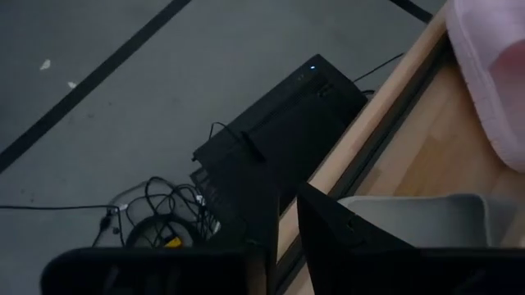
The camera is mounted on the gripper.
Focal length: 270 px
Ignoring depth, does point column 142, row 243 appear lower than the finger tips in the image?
yes
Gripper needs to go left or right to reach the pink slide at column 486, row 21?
right
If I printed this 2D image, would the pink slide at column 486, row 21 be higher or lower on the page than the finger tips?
higher
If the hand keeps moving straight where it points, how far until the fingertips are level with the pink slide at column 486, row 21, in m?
0.229 m
